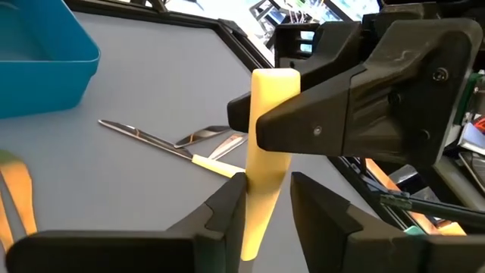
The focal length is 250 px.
1. If I drag the pale yellow handle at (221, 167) straight away from the blade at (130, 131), which way does it move in the image, left or right?
right
2. Which of the pale yellow handle or the blade would a right-to-left scan of the image pass over first?
the pale yellow handle
